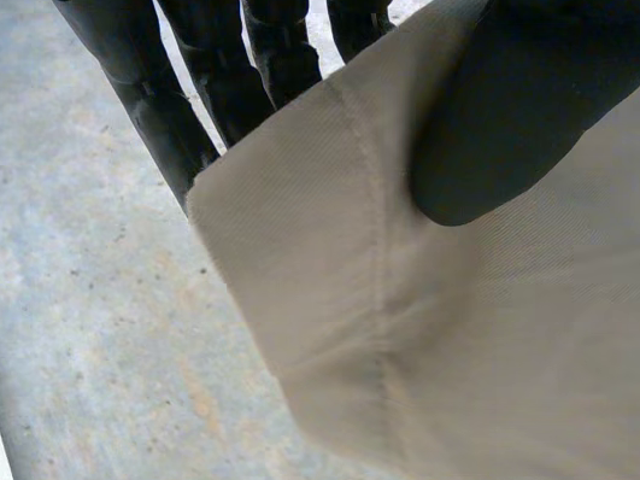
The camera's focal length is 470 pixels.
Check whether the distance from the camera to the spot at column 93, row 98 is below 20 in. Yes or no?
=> no
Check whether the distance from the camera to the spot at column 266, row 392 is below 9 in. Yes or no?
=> no
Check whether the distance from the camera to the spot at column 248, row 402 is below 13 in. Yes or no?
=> no
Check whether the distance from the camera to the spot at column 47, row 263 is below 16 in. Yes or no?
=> no
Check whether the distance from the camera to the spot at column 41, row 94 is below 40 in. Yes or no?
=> yes
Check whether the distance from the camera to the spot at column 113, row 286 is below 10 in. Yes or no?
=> no
